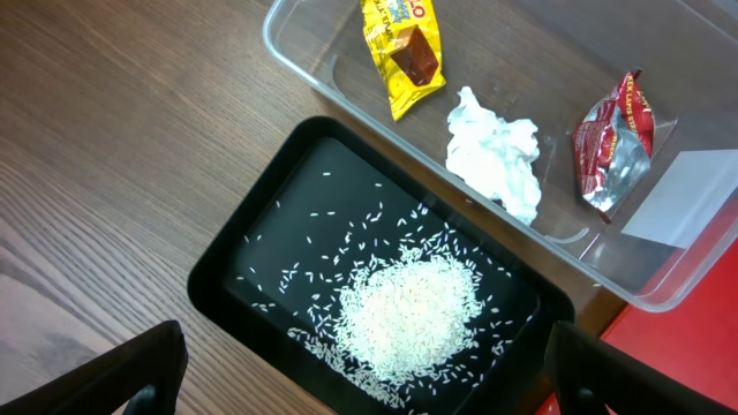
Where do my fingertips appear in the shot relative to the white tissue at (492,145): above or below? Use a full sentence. The fingertips appear below the white tissue at (492,145) in the shot.
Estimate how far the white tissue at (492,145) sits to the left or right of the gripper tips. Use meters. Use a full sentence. To be in line with the white tissue at (492,145), the fingertips should slide 0.097 meters right.
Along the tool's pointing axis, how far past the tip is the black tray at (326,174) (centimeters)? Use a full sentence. Along where the gripper points, the separation between its tips and the black tray at (326,174) is 23.9 centimeters.
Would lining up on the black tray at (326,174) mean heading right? No
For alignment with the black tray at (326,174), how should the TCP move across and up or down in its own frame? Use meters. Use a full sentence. To line the gripper up with the black tray at (326,174) in its own frame, it should move 0.038 meters left and 0.046 meters down.
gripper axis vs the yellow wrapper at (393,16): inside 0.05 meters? No
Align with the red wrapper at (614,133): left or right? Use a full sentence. With the gripper as reference, the red wrapper at (614,133) sits to the right.
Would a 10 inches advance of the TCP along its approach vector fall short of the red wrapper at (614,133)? No
